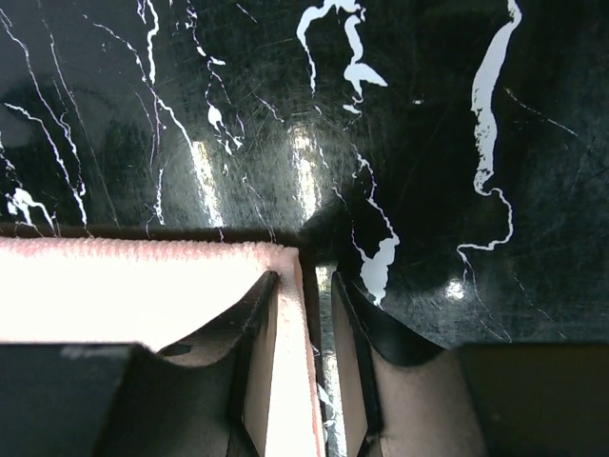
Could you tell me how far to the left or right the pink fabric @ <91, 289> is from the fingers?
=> 10.7 centimeters to the left
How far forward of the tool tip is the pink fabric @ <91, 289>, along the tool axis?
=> 1.7 centimeters
